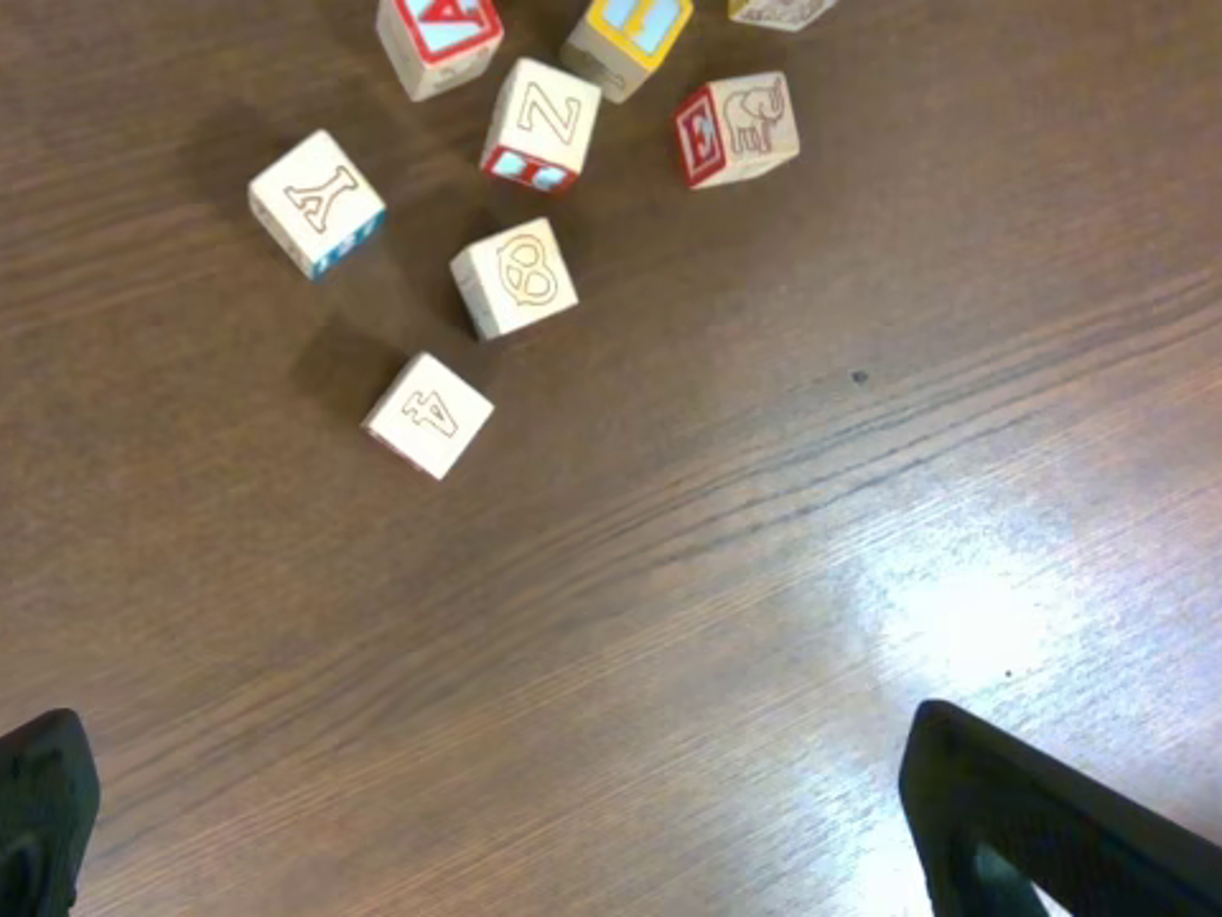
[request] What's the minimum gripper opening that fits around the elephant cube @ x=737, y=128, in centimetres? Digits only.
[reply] 4.2
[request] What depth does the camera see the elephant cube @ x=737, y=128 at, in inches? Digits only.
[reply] 11.4
